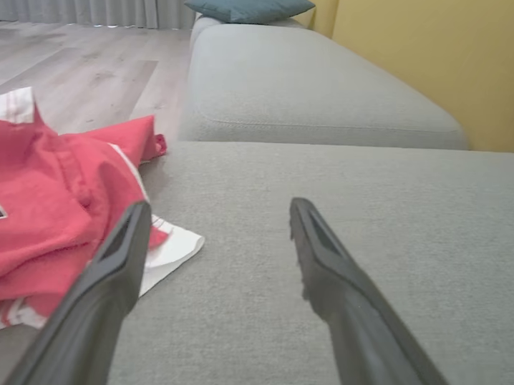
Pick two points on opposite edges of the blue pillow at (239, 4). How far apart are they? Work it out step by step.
Actual size ≈ 64.5 cm
Edge pixels: (185, 4), (313, 4)
Size in pixels = 313 - 185 = 128 px
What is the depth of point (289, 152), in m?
0.45
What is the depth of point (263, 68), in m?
0.82
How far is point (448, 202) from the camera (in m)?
0.34
